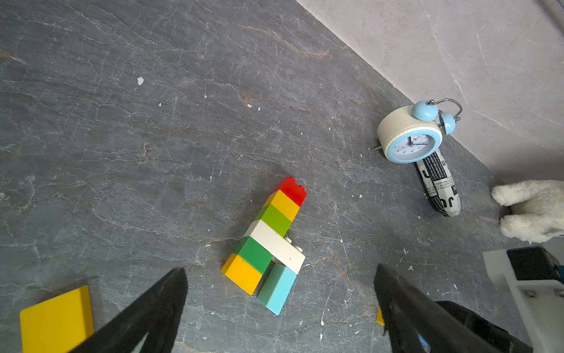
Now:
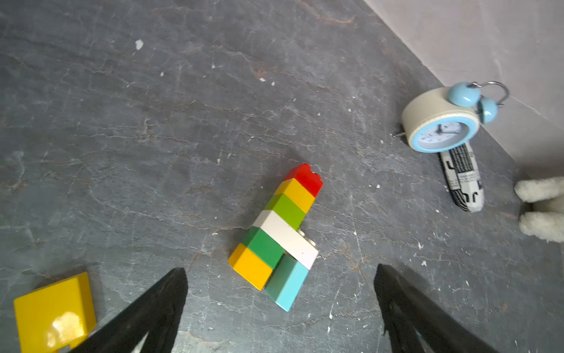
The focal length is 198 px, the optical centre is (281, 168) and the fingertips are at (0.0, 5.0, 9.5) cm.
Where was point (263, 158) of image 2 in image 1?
[252, 174]
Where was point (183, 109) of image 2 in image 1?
[179, 134]
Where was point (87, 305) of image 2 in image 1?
[87, 317]
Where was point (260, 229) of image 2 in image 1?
[250, 237]
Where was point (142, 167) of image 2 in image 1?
[141, 186]
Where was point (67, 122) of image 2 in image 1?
[75, 149]
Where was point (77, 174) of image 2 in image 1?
[82, 194]
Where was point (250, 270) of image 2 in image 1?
[241, 276]
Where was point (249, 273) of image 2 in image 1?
[240, 279]
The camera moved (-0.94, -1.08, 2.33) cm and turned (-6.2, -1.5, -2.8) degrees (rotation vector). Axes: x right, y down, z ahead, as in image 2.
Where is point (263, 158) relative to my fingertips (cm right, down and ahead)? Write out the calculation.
In image 1: (252, 174)
Lens distortion: small
With the camera's turn undone = (252, 174) rotated by (6.2, 1.5, 2.8) degrees = (257, 151)
Disparity in y = 151 - 158 = -7 px, too small to triangulate
Depth by eye ≈ 22.9 cm
Right of the camera = (x - centre x) * depth / focal length = (263 - 281) * 22.9 / 198 = -2.1 cm
Down from the camera = (y - centre y) * depth / focal length = (158 - 168) * 22.9 / 198 = -1.2 cm
Offset = (right, down, depth) - fingertips = (-2.1, -1.2, 22.9) - (0.0, 5.0, 9.5) = (-2.1, -6.2, 13.4) cm
Between the fingers? no
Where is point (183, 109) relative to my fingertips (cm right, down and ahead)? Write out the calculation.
In image 1: (179, 134)
Lens distortion: small
With the camera's turn undone = (179, 134) rotated by (6.2, 1.5, 2.8) degrees = (185, 107)
Disparity in x = 185 - 183 = 2 px, too small to triangulate
Depth by eye ≈ 20.5 cm
Right of the camera ≈ -10.1 cm
Down from the camera ≈ -5.8 cm
Offset = (right, down, depth) - fingertips = (-10.1, -5.8, 20.5) - (0.0, 5.0, 9.5) = (-10.1, -10.8, 11.0) cm
Between the fingers? no
